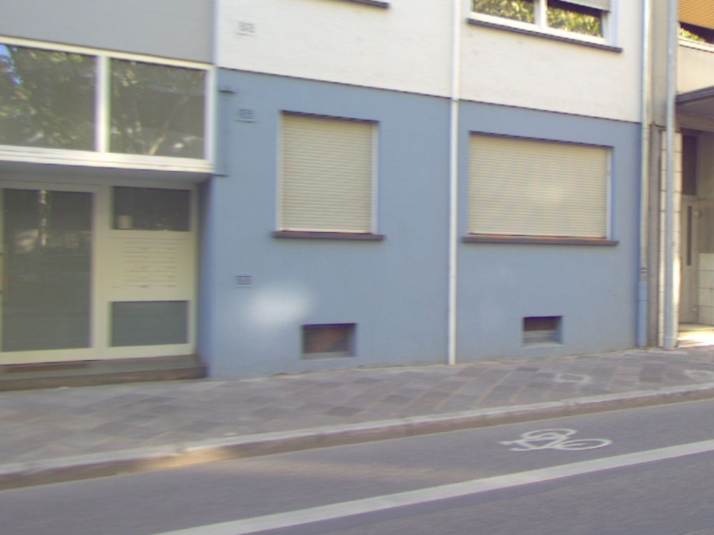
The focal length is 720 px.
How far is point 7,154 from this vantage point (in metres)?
7.76

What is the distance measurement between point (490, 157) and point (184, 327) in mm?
4458

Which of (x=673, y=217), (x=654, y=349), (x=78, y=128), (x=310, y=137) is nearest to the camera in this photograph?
(x=78, y=128)

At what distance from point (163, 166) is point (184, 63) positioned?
3.63 ft

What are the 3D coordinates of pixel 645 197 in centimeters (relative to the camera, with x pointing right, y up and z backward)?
(440, 103, -1052)

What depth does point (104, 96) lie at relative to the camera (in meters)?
8.13

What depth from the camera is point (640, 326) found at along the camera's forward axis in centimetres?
1048

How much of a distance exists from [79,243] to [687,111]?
29.0ft

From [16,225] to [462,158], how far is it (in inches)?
206

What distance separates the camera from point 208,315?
27.5ft

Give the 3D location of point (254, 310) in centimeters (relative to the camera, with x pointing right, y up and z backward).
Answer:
(-112, -47, -856)

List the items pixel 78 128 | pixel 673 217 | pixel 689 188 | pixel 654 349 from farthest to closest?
pixel 689 188 → pixel 673 217 → pixel 654 349 → pixel 78 128

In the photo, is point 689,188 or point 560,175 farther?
point 689,188

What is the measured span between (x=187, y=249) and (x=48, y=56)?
2572 millimetres

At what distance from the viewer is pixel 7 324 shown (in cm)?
886

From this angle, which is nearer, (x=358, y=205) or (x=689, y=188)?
(x=358, y=205)

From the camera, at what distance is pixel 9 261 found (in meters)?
8.87

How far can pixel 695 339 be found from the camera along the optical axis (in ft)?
36.1

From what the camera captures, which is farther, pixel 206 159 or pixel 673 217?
pixel 673 217

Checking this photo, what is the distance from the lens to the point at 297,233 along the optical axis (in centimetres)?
868

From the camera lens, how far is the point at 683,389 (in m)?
7.93

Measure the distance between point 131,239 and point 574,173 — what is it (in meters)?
5.98

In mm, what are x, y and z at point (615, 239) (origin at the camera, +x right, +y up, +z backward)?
(3795, 403, -10229)
